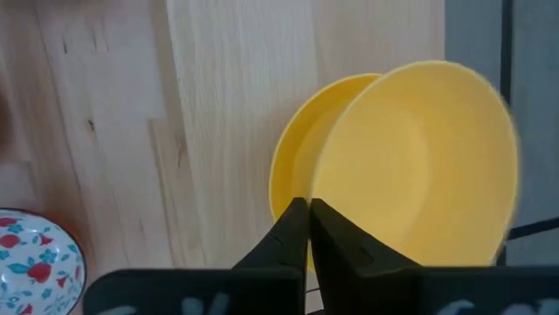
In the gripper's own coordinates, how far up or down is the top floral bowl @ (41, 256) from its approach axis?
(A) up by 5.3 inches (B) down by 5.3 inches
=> (B) down by 5.3 inches
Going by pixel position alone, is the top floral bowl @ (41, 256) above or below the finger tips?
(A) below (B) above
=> (A) below
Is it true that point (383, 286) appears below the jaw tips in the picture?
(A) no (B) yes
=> (B) yes
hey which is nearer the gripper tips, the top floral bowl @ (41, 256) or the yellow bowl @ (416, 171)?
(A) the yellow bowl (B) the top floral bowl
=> (A) the yellow bowl
